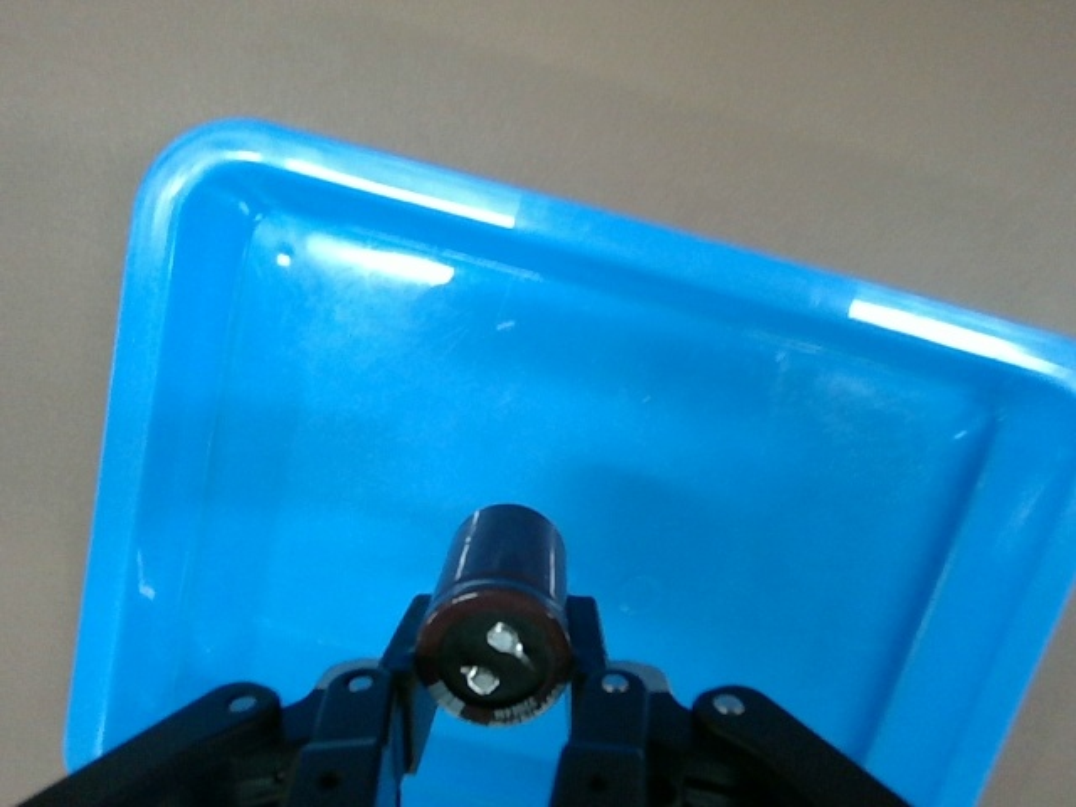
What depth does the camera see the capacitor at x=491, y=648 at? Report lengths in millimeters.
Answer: Somewhere near 122 millimeters.
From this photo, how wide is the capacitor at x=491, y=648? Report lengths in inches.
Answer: Somewhere near 1.0 inches.
